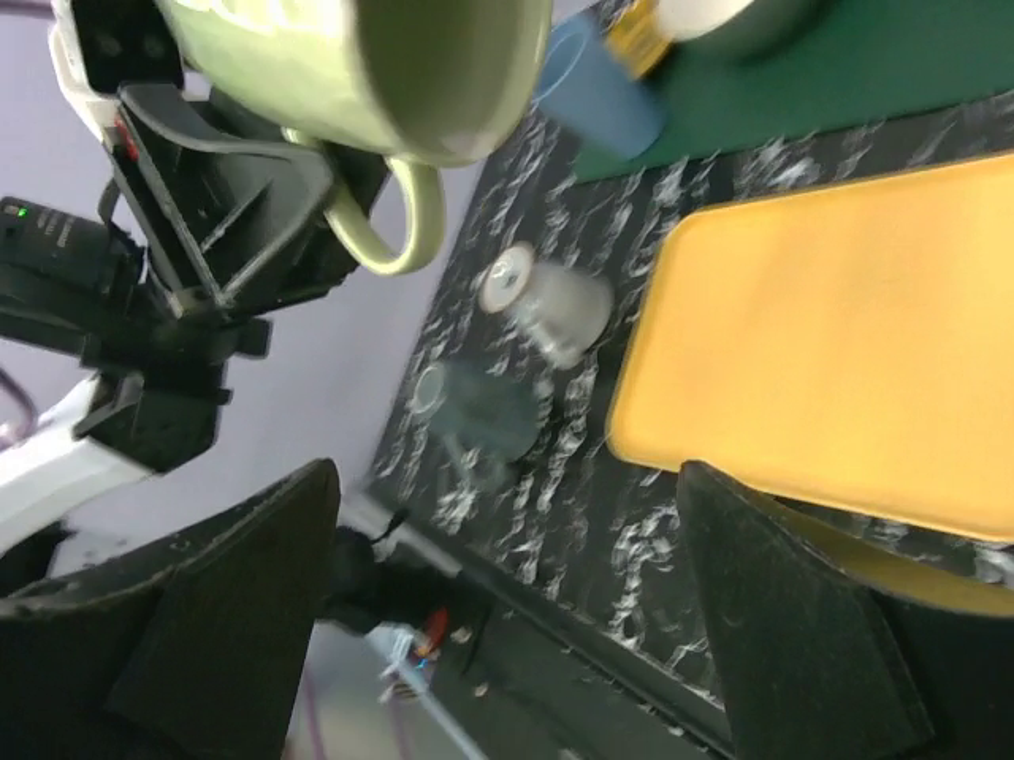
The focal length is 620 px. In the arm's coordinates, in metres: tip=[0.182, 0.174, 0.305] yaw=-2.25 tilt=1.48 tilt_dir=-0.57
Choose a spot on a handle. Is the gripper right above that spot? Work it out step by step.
Handle: at (420, 182)
Going straight down, the gripper lands at: (970, 620)
Error right in the picture ≈ -0.010 m
Error up in the picture ≈ 0.092 m
Picture right, in the arm's axes = (cos(yaw), sin(yaw)) = (cos(-2.25), sin(-2.25)) = (-0.628, -0.778)
Picture up, in the arm's axes = (-sin(yaw), cos(yaw)) = (0.778, -0.628)
Move = error right · picture right + error up · picture up = -0.010 · (-0.628, -0.778) + 0.092 · (0.778, -0.628) = (0.078, -0.050) m
New position = tip + move = (0.182, 0.174) + (0.078, -0.050) = (0.260, 0.124) m
Distance to move = √(0.078² + (-0.050)²) = 0.093 m
Lined up (within 0.02 m)? 0.093 ≥ 0.02, so no
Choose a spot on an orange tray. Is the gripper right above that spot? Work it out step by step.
Orange tray: at (821, 352)
Going straight down, the gripper lands at: (970, 620)
Error right in the picture ≈ -0.025 m
Error up in the picture ≈ 0.175 m
Picture right, in the arm's axes = (cos(yaw), sin(yaw)) = (cos(-2.25), sin(-2.25)) = (-0.628, -0.778)
Picture up, in the arm's axes = (-sin(yaw), cos(yaw)) = (0.778, -0.628)
Move = error right · picture right + error up · picture up = -0.025 · (-0.628, -0.778) + 0.175 · (0.778, -0.628) = (0.152, -0.090) m
New position = tip + move = (0.182, 0.174) + (0.152, -0.090) = (0.334, 0.084) m
Distance to move = √(0.152² + (-0.090)²) = 0.177 m
Lined up (within 0.02 m)? 0.177 ≥ 0.02, so no
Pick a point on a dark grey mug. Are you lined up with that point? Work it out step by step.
Dark grey mug: at (480, 410)
Going straight down, the gripper lands at: (970, 620)
Error right in the picture ≈ -0.304 m
Error up in the picture ≈ 0.227 m
Picture right, in the arm's axes = (cos(yaw), sin(yaw)) = (cos(-2.25), sin(-2.25)) = (-0.628, -0.778)
Picture up, in the arm's axes = (-sin(yaw), cos(yaw)) = (0.778, -0.628)
Move = error right · picture right + error up · picture up = -0.304 · (-0.628, -0.778) + 0.227 · (0.778, -0.628) = (0.368, 0.094) m
New position = tip + move = (0.182, 0.174) + (0.368, 0.094) = (0.550, 0.268) m
Distance to move = √(0.368² + 0.094²) = 0.380 m
Lined up (within 0.02 m)? 0.380 ≥ 0.02, so no
